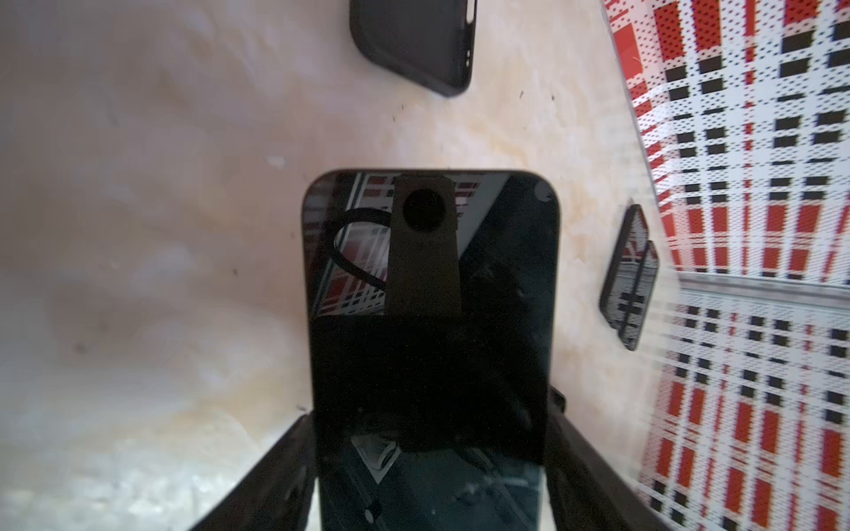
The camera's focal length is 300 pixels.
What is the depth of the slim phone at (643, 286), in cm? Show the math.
Physical size ≈ 16.0 cm
Endpoints: (625, 346), (655, 247)
Size in the image = sqrt((655 - 625)^2 + (346 - 247)^2) = 103 px
Distance = focal length * physical size / size in the image = 300 * 16.0 / 103 = 46.6 cm
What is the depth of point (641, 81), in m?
0.411
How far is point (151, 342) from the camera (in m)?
0.104
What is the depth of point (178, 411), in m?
0.110
